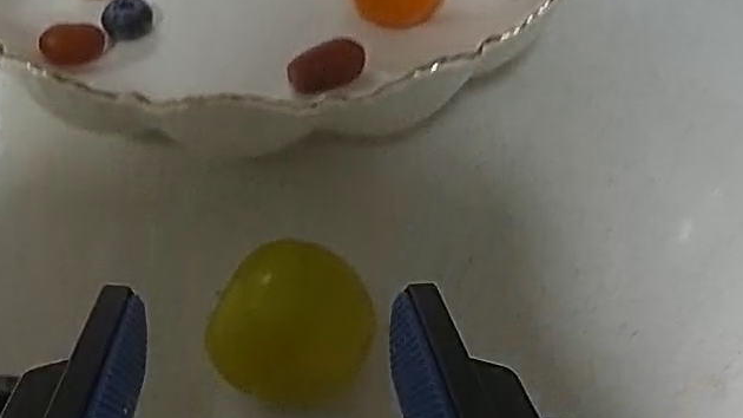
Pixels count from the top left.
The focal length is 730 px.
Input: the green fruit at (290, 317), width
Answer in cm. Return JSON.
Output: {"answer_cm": 4.5}
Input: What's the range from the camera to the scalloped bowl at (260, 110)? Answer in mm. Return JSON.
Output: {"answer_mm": 206}
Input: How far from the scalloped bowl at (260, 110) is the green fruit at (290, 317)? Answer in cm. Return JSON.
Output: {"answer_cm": 5.8}
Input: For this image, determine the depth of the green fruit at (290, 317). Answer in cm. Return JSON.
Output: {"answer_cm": 18.8}
